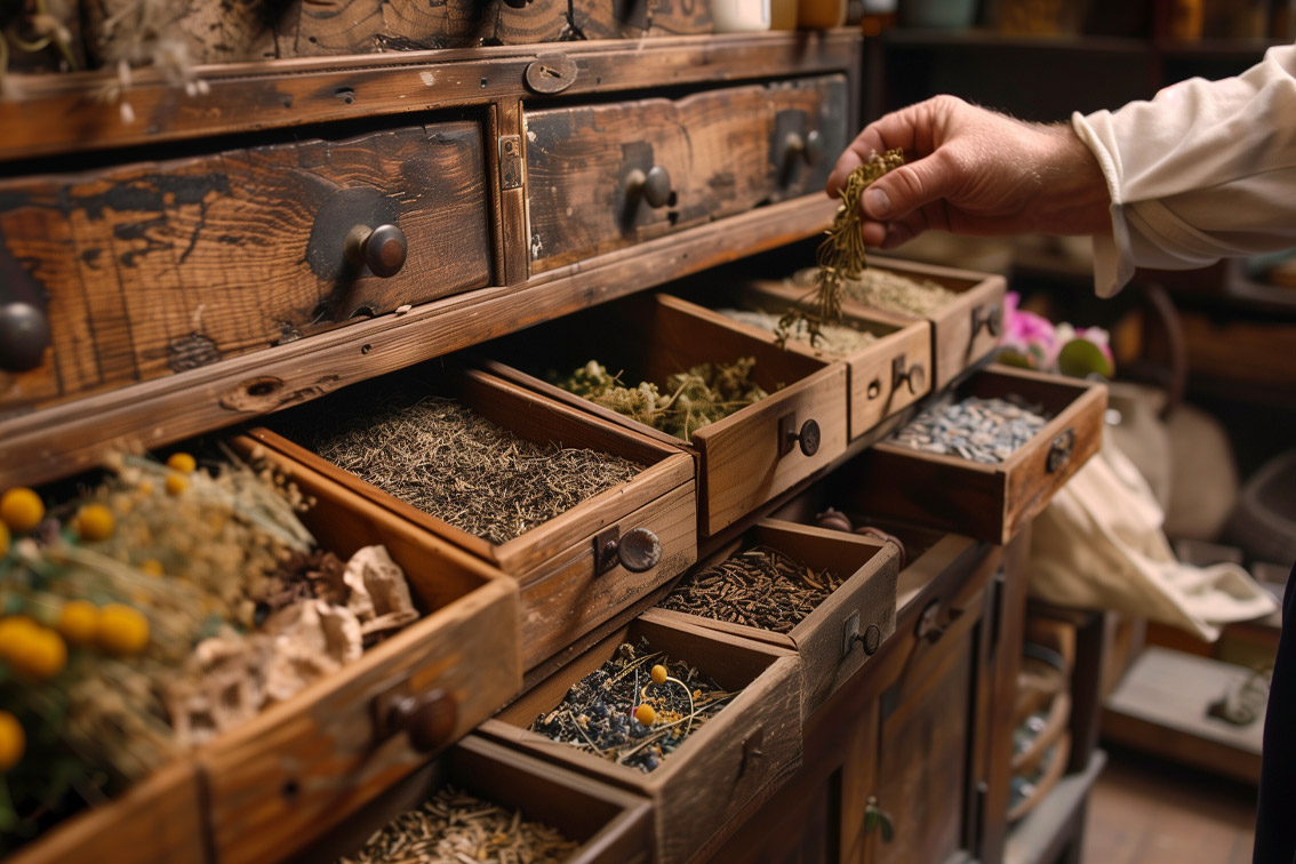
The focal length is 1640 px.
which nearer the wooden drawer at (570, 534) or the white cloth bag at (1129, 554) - The wooden drawer
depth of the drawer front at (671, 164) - 113.5 cm
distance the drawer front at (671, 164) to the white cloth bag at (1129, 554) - 60.4 cm
